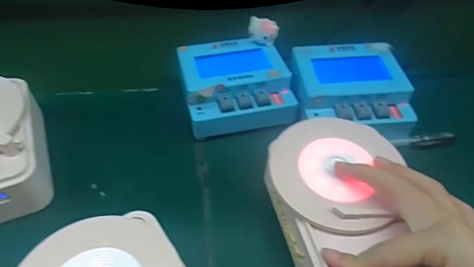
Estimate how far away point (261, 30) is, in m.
0.384
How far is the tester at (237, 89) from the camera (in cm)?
38.1
